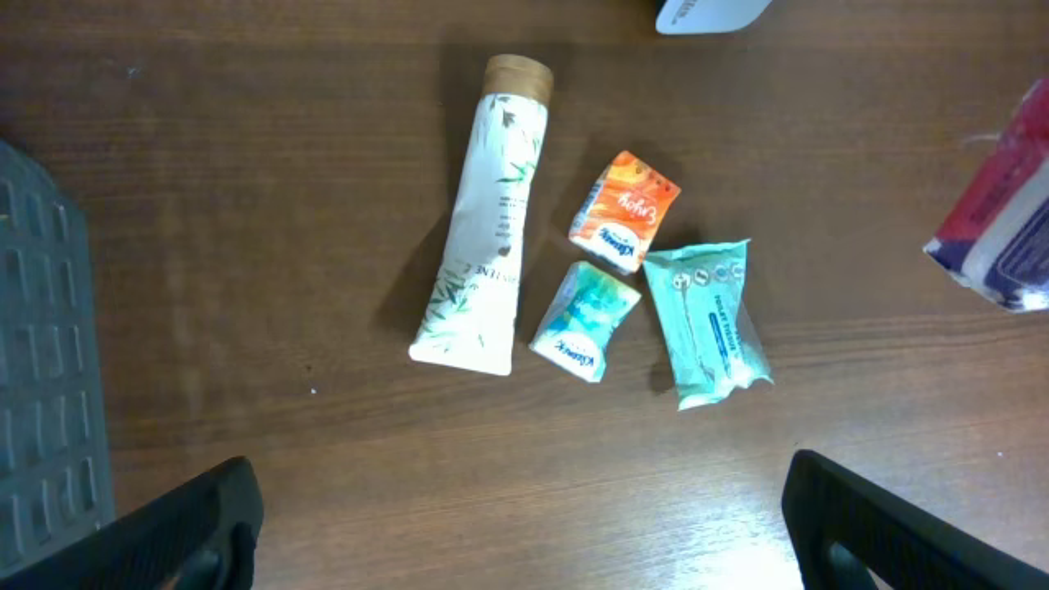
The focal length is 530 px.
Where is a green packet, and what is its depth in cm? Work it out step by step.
Position in the image: (697, 272)
Edge pixels: (695, 247), (721, 400)
Apparent span = √((721 - 695)² + (400 - 247)²) = 155 px
True span ≈ 11.5 cm
Distance = focal length × true span / apparent span = 530 × 11.5 / 155 = 39.3 cm
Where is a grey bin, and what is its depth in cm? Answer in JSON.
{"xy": [56, 481], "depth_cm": 26.3}
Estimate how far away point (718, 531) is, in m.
0.417
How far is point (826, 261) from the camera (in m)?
0.450
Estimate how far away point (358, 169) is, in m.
0.372
